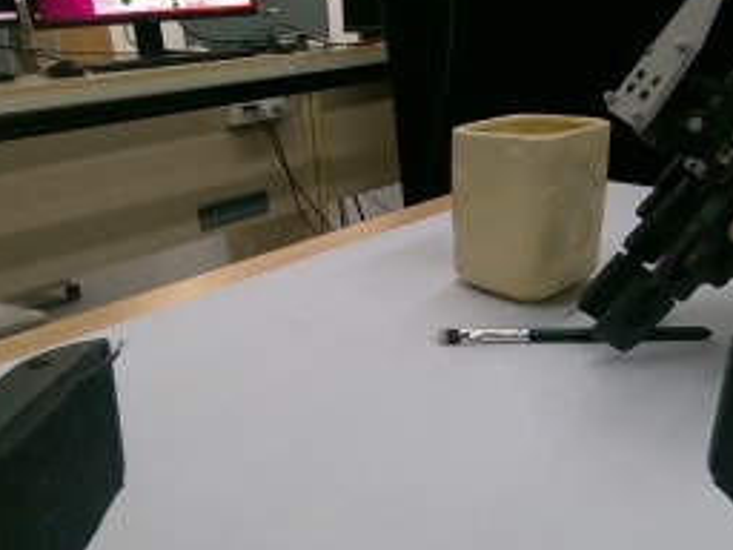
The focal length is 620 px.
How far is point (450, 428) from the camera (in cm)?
29.6
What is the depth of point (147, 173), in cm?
148.7
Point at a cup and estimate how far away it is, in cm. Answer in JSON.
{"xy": [531, 158], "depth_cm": 36.7}
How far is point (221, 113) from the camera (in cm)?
155.0
